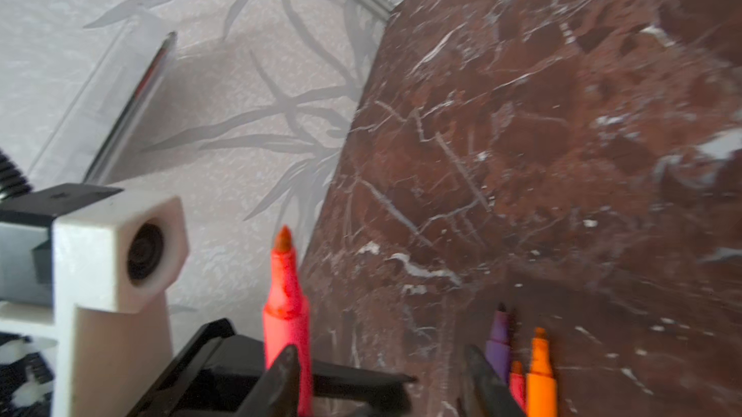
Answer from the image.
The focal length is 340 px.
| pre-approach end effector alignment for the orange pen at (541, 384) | Right: 4.0in, down: 4.4in. |
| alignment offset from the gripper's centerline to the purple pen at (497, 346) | Right: 3.4in, down: 4.8in. |
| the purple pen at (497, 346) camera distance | 9.3in. |
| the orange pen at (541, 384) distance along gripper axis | 2.5in. |
